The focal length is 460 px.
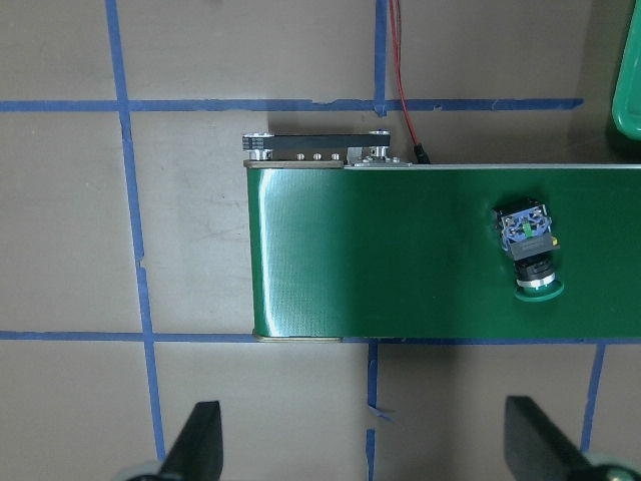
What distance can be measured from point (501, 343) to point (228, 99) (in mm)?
368

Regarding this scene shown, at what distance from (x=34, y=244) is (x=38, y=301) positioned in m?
0.063

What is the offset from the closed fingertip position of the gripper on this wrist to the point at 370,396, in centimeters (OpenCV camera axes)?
(3.9, 11.2, 35.0)

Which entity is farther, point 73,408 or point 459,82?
point 73,408

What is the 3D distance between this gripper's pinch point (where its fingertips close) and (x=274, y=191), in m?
0.247

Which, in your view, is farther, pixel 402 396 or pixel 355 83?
pixel 402 396

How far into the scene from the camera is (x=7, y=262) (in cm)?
48.0

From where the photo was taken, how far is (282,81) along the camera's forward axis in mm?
425

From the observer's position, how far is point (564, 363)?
19.38 inches

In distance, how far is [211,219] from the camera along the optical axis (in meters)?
0.462

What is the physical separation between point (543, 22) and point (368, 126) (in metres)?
0.176

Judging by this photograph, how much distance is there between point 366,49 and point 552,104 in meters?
0.178

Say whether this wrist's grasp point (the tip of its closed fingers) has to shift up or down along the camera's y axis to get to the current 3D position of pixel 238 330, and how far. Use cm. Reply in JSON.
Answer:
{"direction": "down", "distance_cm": 3.6}

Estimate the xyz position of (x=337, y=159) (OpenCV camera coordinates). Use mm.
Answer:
(11, -67, 375)

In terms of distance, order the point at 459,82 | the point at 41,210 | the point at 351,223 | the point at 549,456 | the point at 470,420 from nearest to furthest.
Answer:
1. the point at 549,456
2. the point at 351,223
3. the point at 459,82
4. the point at 41,210
5. the point at 470,420

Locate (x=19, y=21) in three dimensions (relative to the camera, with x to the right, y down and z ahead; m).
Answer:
(-0.274, -0.199, 0.416)

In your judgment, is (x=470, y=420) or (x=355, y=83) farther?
(x=470, y=420)

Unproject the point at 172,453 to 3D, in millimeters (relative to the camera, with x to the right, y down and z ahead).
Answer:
(-37, 52, 115)

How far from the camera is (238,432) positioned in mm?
527

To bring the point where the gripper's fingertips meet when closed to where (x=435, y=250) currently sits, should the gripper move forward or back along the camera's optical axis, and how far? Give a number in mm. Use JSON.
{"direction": "forward", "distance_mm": 230}

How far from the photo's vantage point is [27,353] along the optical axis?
508mm

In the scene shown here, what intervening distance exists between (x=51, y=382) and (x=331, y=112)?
424 millimetres

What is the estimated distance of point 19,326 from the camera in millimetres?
499

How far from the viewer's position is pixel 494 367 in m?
0.496

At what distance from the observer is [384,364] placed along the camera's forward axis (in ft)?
1.638

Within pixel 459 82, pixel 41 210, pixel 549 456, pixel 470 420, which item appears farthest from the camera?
pixel 470 420

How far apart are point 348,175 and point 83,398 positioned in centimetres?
39.7
